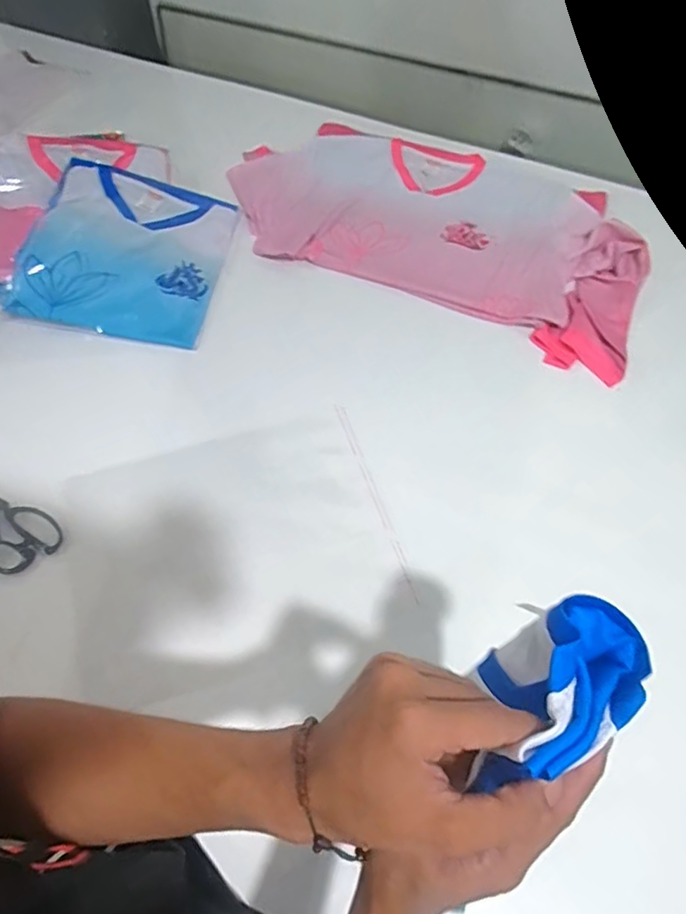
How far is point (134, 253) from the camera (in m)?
0.82
